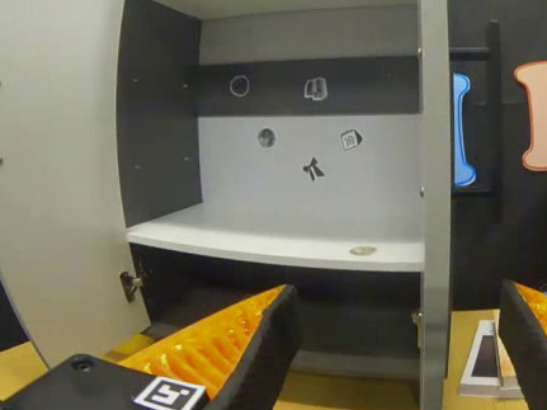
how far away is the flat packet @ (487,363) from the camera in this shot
about 66.7 cm
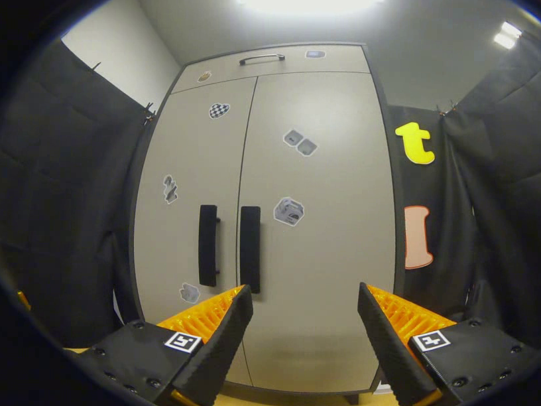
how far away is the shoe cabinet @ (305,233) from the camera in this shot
about 31.4 cm
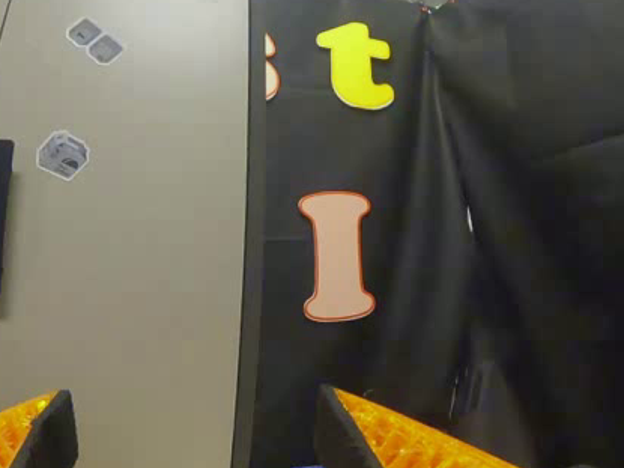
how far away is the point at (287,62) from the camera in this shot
about 113.1 cm
